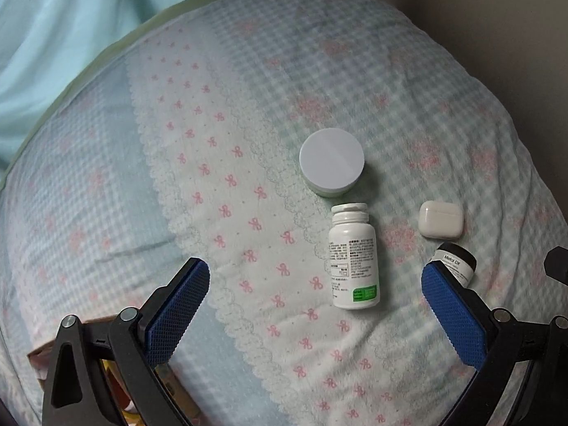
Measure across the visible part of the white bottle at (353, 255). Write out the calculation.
Real span ≈ 4.7 cm
Edge pixels: (330, 257), (376, 254)
Span in pixels = √((376 − 330)² + (257 − 254)²) = 46 px
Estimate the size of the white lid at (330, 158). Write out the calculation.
Real span ≈ 7.0 cm
Edge pixels: (315, 132), (349, 188)
Span in pixels = √((349 − 315)² + (188 − 132)²) = 66 px
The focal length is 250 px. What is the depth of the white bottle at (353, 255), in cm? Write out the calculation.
Depth = focal length × real span ÷ span in pixels = 250 × 4.7 ÷ 46 = 25.5 cm
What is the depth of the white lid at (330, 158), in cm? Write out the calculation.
Depth = focal length × real span ÷ span in pixels = 250 × 7.0 ÷ 66 = 26.5 cm
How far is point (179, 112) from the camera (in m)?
0.319
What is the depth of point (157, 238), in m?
0.275
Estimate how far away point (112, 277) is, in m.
0.259
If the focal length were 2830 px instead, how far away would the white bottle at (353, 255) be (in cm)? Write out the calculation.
Depth = focal length × real span ÷ span in pixels = 2830 × 4.7 ÷ 46 = 289.2 cm
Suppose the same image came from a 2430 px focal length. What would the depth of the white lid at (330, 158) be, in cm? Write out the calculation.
Depth = focal length × real span ÷ span in pixels = 2430 × 7.0 ÷ 66 = 257.7 cm
